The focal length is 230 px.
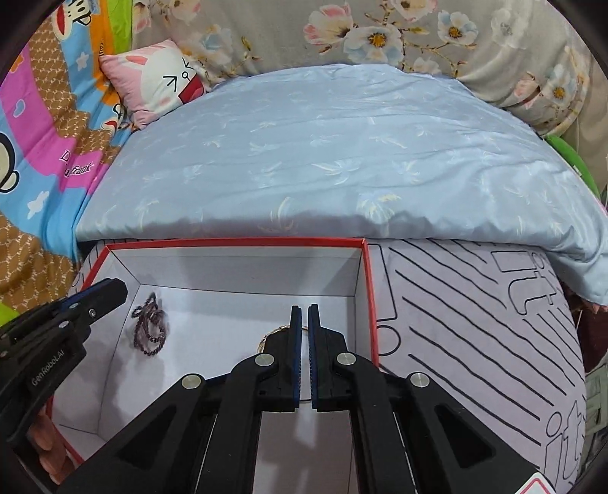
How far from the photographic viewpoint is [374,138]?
0.291m

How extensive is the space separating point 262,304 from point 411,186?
181mm

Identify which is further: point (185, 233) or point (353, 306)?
point (185, 233)

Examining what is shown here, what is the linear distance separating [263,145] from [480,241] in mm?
299

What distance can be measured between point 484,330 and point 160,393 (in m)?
0.270

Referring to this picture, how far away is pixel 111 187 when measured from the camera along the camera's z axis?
29.9cm

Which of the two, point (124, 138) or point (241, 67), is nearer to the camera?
point (124, 138)

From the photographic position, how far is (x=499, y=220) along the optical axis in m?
0.187

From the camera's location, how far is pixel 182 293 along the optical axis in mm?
200

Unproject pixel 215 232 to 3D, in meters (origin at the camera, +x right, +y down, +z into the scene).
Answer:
(-0.085, -0.022, 0.213)

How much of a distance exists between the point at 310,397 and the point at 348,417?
0.097 feet

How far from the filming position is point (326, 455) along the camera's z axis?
0.111m

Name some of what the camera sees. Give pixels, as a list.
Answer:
- bracelet (149,329)
- gold bangle (263,341)

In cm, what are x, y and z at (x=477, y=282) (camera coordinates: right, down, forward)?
(16.0, 2.5, 17.5)

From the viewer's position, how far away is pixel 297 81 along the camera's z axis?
1.971 feet

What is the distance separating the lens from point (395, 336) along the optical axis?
0.159 m

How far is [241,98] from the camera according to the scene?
0.517 m

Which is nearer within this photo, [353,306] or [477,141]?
[353,306]
